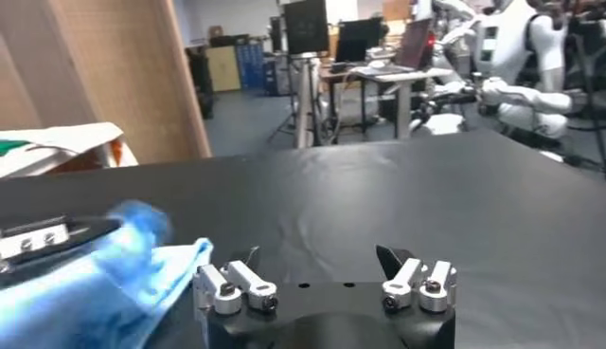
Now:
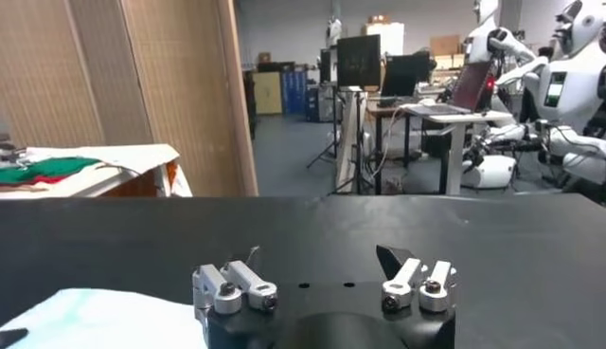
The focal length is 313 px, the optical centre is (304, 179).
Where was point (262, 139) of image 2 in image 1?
[220, 116]
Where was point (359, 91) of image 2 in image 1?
[309, 57]
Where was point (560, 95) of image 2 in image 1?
[493, 49]
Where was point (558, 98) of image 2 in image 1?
[491, 52]
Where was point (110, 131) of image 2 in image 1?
[45, 115]
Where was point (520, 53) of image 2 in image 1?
[461, 12]
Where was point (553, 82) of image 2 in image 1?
[487, 36]
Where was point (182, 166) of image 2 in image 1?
[132, 147]
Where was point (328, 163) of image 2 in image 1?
[288, 135]
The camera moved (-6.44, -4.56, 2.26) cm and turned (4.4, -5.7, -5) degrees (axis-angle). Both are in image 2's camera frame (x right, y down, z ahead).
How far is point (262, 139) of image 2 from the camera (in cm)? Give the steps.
In image 1: (220, 116)
Lens distortion: small
Without the rotation = (220, 116) rotated by (-4.4, 5.7, 5) degrees = (258, 136)
Shift in x = 258 − 262 = -4 px, too small to triangulate
Estimated depth ≈ 503.1 cm
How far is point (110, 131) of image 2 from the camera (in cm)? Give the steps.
In image 1: (45, 115)
Lens distortion: small
Without the rotation = (45, 115) rotated by (-4.4, 5.7, 5) degrees = (102, 124)
Shift in x = 102 − 110 = -8 px, too small to triangulate
Estimated depth ≈ 208.2 cm
